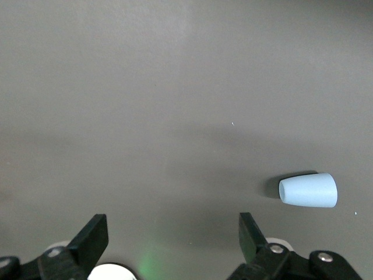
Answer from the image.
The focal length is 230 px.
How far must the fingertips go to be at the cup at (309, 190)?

roughly 430 millimetres

